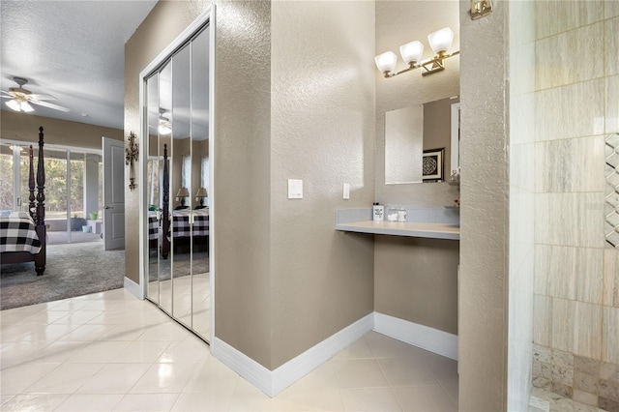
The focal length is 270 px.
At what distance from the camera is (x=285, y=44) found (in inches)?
60.7

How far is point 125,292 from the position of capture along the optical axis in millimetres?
3178

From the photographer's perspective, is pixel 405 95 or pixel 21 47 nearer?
pixel 405 95

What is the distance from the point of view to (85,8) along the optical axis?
9.05 ft

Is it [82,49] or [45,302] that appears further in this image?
[82,49]

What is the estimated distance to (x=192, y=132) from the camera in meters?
2.18

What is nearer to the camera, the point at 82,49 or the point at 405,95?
the point at 405,95

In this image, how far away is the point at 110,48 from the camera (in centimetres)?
346

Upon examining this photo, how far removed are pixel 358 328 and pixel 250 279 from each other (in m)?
1.03

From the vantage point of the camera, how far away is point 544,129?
1.51 meters

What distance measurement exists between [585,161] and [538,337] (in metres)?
0.99

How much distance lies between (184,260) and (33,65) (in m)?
4.17

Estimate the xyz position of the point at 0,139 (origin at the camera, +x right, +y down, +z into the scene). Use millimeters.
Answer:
(-6379, -1368, 5566)

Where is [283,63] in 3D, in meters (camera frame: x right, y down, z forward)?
(-0.15, -0.81, 1.53)

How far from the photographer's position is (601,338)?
1362 millimetres

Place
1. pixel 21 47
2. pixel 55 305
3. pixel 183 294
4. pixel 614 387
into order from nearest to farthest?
pixel 614 387, pixel 183 294, pixel 55 305, pixel 21 47

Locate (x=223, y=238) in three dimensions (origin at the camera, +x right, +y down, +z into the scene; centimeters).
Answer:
(-57, 22, 180)

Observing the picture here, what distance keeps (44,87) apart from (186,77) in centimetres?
446

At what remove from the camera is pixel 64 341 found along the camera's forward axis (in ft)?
6.77

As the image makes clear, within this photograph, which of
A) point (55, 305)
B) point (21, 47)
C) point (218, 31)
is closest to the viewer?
point (218, 31)

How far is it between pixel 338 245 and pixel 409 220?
0.58 meters

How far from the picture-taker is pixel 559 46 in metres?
1.47

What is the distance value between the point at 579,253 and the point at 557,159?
515 mm
